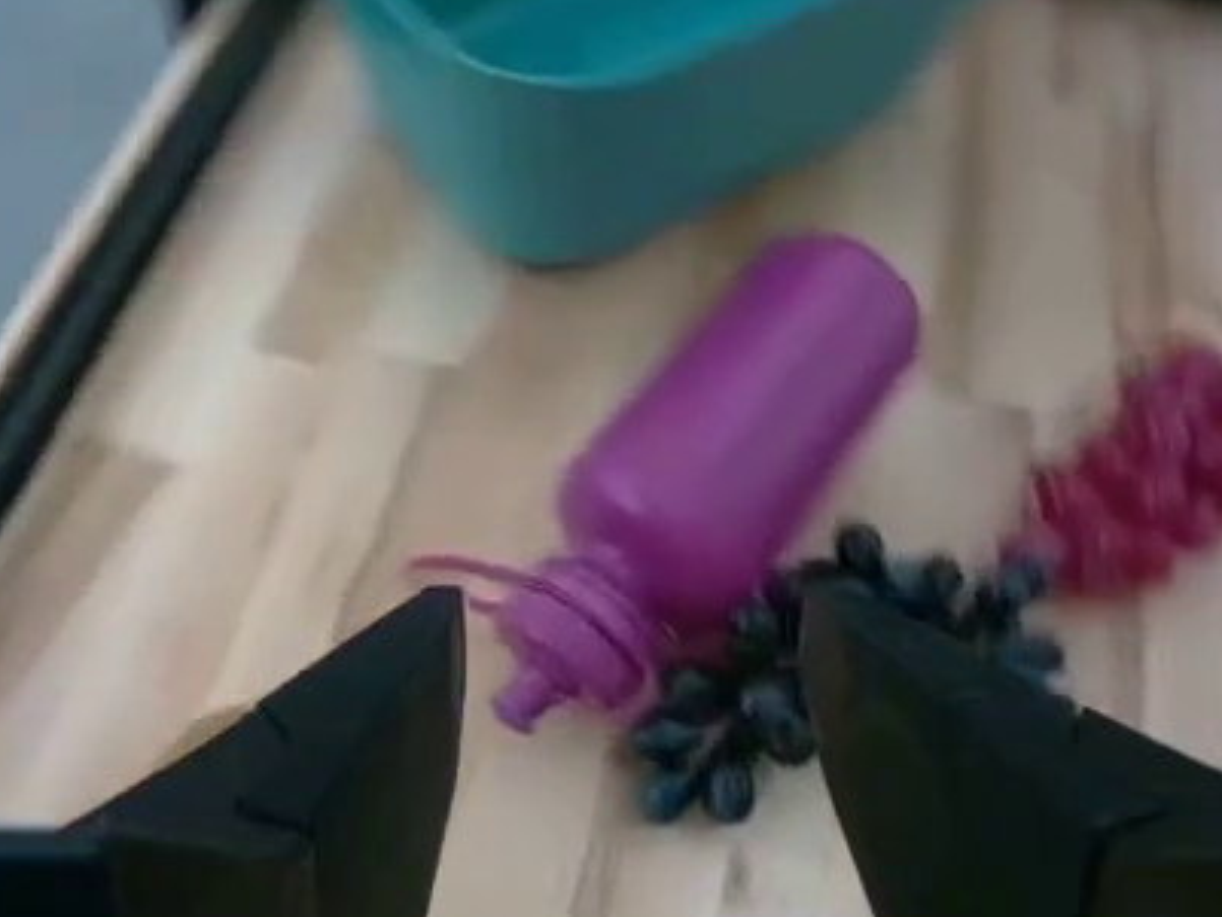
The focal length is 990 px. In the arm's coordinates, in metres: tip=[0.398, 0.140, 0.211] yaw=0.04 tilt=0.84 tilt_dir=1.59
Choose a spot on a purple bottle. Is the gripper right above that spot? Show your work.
Purple bottle: at (742, 455)
Where the gripper would land: (571, 851)
Error right in the image ≈ 0.051 m
Error up in the image ≈ 0.107 m
Image right, in the arm's axes = (cos(yaw), sin(yaw)) = (cos(0.04), sin(0.04)) = (0.999, 0.040)
Image up, in the arm's axes = (-sin(yaw), cos(yaw)) = (-0.040, 0.999)
Move = error right * image right + error up * image up = 0.051 * (0.999, 0.040) + 0.107 * (-0.040, 0.999) = (0.047, 0.109) m
Target = tip + move = (0.398, 0.140) + (0.047, 0.109) = (0.445, 0.249) m
Distance to move = sqrt(0.047^2 + 0.109^2) = 0.119 m
Lined up (within 0.02 m)? 0.119 >= 0.02, so no
